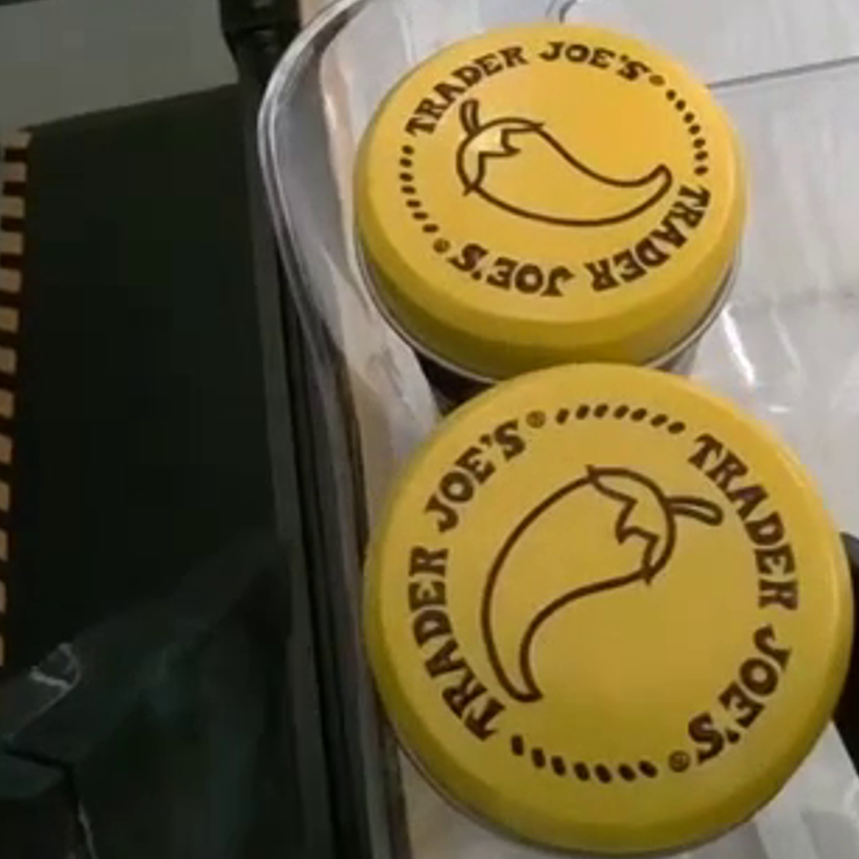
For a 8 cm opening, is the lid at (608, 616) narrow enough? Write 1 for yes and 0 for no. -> 1
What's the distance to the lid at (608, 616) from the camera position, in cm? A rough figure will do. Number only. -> 8
